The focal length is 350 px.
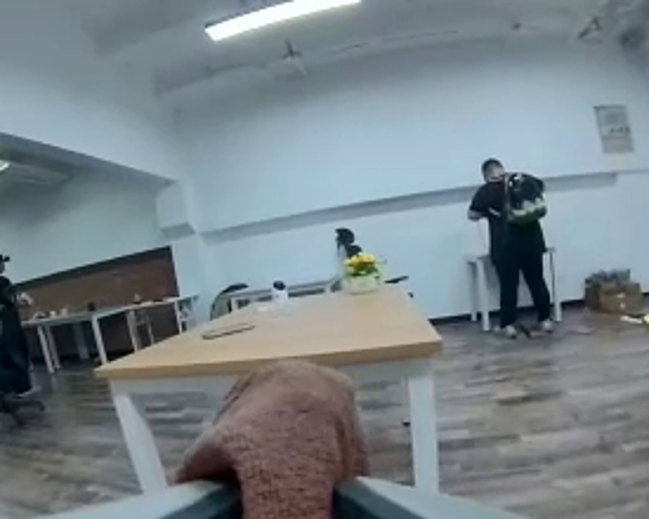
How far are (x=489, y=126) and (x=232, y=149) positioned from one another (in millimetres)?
2842

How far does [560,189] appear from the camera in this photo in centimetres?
354.2

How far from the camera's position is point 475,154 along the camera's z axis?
11.881 feet

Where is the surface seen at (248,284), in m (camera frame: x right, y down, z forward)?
(-0.893, 0.288, 4.141)

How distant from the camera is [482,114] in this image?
3585 mm

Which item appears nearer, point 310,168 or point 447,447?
point 447,447

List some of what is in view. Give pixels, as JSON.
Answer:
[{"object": "wooden table", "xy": [284, 338]}]

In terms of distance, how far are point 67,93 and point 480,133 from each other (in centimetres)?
390.1

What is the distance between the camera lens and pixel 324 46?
11.353ft

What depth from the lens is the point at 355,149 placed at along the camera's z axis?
3803mm

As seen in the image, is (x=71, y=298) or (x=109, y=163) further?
(x=71, y=298)

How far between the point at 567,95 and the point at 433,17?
1693mm

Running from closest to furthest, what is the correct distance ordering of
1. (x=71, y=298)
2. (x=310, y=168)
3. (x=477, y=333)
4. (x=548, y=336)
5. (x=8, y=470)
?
(x=8, y=470) → (x=548, y=336) → (x=477, y=333) → (x=310, y=168) → (x=71, y=298)

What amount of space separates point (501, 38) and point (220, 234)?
3926mm

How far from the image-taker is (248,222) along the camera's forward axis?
4.019 meters

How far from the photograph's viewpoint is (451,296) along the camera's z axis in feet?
12.470

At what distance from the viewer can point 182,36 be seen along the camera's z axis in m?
3.045

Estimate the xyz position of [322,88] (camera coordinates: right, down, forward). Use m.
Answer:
(-0.013, -1.903, 3.812)
